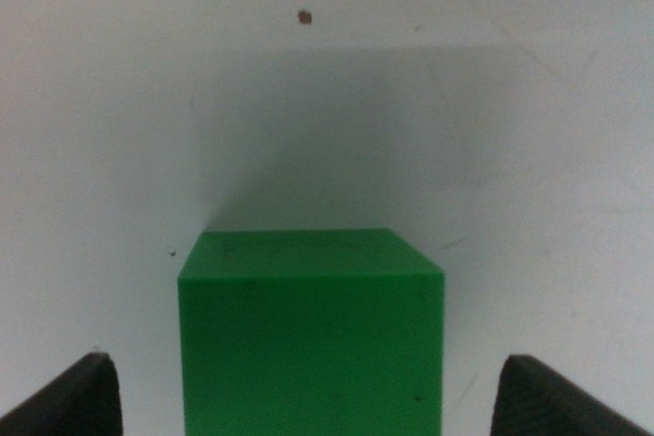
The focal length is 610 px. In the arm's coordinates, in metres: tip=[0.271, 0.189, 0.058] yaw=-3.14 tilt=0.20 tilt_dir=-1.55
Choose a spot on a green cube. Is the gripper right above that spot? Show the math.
Green cube: pixel (313, 303)
Spot straight below the gripper: (306, 403)
Offset right in the image ≈ 0.001 m
Offset up in the image ≈ 0.020 m
Image right, in the arm's axes = (cos(yaw), sin(yaw)) = (cos(-3.14), sin(-3.14)) = (-1.000, -0.002)
Image up, in the arm's axes = (-sin(yaw), cos(yaw)) = (0.002, -1.000)
Move = offset right × image right + offset up × image up = 0.001 × (-1.000, -0.002) + 0.020 × (0.002, -1.000) = (-0.001, -0.020) m
New position = tip + move = (0.271, 0.189) + (-0.001, -0.020) = (0.270, 0.169) m
Length of the move = √((-0.001)² + (-0.020)²) = 0.02002 m
Lined up (within 0.02 m)? 0.02002 ≥ 0.02, so no
